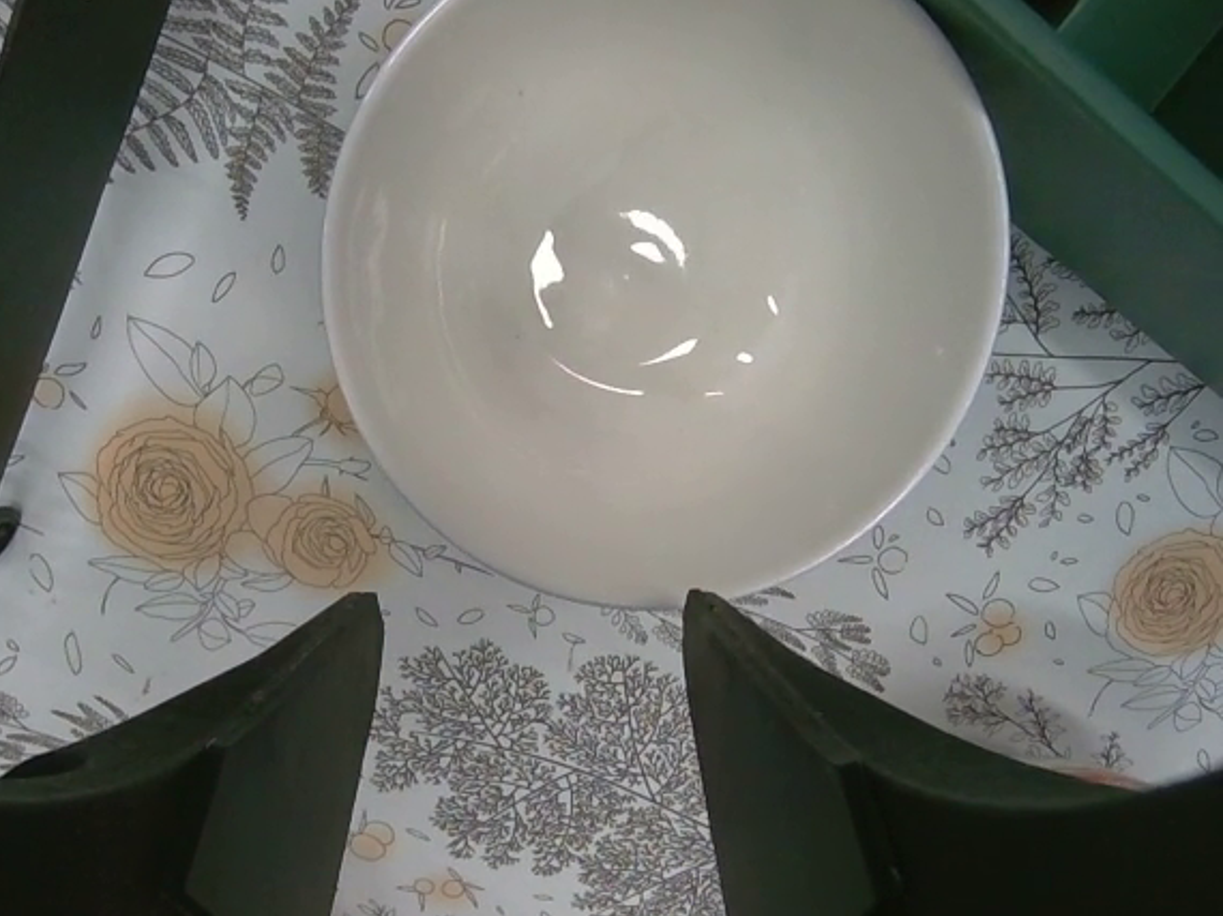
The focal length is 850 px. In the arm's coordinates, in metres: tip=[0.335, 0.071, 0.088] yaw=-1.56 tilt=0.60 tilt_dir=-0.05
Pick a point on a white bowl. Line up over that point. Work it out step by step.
White bowl: pixel (668, 234)
Going straight down, the gripper lands at: (527, 589)
Gap right in the image ≈ 0.036 m
Gap up in the image ≈ 0.066 m
Image right, in the arm's axes = (cos(yaw), sin(yaw)) = (cos(-1.56), sin(-1.56)) = (0.011, -1.000)
Image up, in the arm's axes = (-sin(yaw), cos(yaw)) = (1.000, 0.011)
Move = gap right × image right + gap up × image up = 0.036 × (0.011, -1.000) + 0.066 × (1.000, 0.011) = (0.066, -0.035) m
New position = tip + move = (0.335, 0.071) + (0.066, -0.035) = (0.401, 0.036) m
Distance to move = √(0.066² + (-0.035)²) = 0.075 m
Lined up to begin with (within 0.02 m)? 0.075 ≥ 0.02, so no
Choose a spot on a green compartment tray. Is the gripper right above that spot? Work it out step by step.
Green compartment tray: pixel (1101, 80)
Going straight down, the gripper lands at: (527, 589)
Gap right in the image ≈ 0.081 m
Gap up in the image ≈ 0.084 m
Image right, in the arm's axes = (cos(yaw), sin(yaw)) = (cos(-1.56), sin(-1.56)) = (0.011, -1.000)
Image up, in the arm's axes = (-sin(yaw), cos(yaw)) = (1.000, 0.011)
Move = gap right × image right + gap up × image up = 0.081 × (0.011, -1.000) + 0.084 × (1.000, 0.011) = (0.085, -0.080) m
New position = tip + move = (0.335, 0.071) + (0.085, -0.080) = (0.420, -0.009) m
Distance to move = √(0.085² + (-0.080)²) = 0.117 m
Lined up (within 0.02 m)? 0.117 ≥ 0.02, so no
